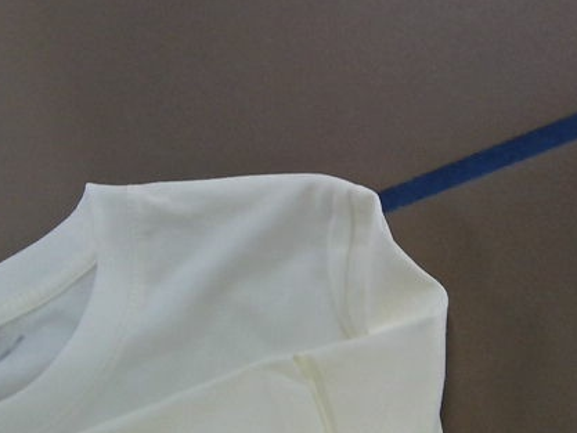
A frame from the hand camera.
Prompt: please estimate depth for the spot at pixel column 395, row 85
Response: About 27.9 centimeters

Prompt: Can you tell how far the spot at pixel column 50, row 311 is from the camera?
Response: About 32.6 centimeters

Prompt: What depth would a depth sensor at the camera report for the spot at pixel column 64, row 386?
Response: About 32.1 centimeters

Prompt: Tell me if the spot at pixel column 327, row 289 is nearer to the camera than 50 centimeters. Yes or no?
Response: Yes

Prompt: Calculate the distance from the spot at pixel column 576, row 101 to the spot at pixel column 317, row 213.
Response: About 11.8 centimeters

